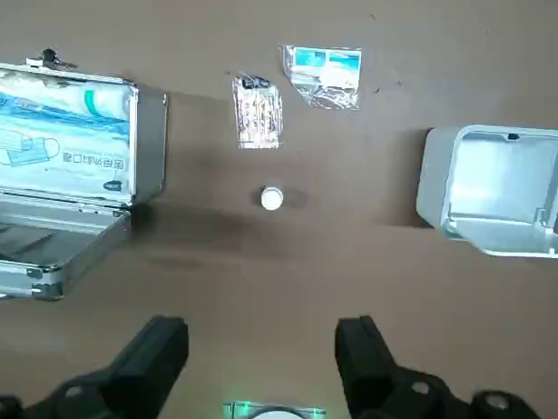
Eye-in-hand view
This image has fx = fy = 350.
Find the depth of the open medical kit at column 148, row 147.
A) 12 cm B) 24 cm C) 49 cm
C) 49 cm

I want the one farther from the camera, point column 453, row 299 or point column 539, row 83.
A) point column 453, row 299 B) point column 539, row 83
A) point column 453, row 299

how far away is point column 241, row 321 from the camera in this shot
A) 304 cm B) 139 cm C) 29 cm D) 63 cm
D) 63 cm

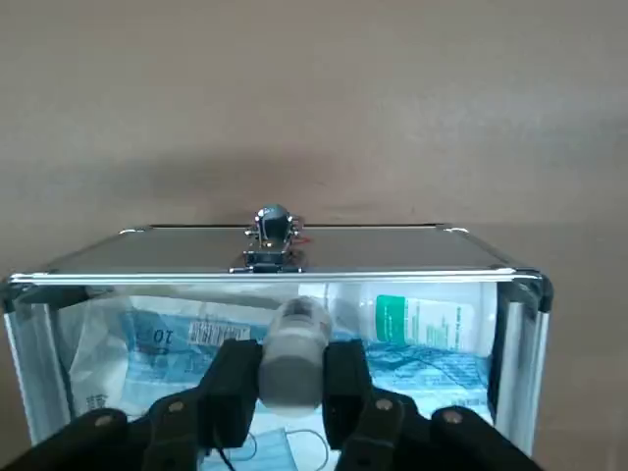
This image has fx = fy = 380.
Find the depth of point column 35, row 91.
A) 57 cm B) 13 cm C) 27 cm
C) 27 cm

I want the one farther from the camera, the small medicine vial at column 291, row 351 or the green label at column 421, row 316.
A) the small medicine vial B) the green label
B) the green label

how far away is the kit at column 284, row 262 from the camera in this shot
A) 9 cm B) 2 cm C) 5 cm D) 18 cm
D) 18 cm

